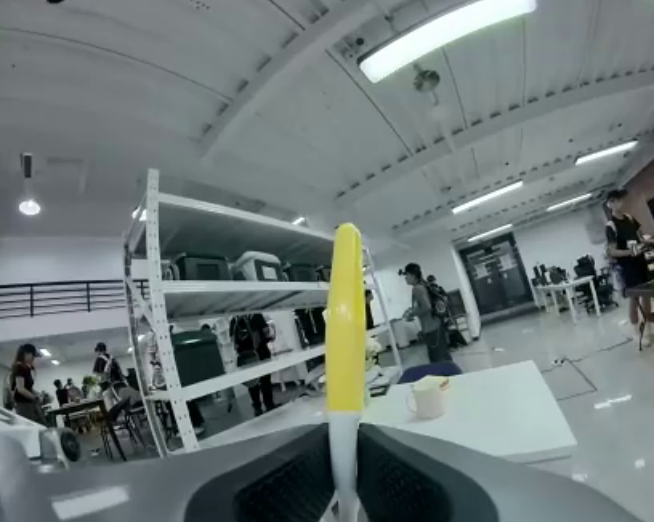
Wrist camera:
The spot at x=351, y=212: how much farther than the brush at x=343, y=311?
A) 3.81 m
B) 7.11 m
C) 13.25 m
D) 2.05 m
A
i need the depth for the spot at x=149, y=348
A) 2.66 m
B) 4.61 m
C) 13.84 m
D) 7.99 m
A
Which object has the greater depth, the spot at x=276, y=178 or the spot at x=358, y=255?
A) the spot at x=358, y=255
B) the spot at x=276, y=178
B
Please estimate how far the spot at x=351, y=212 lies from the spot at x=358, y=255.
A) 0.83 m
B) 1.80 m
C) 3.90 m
C
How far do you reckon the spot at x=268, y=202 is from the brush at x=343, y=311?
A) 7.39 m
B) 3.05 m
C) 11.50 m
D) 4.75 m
B
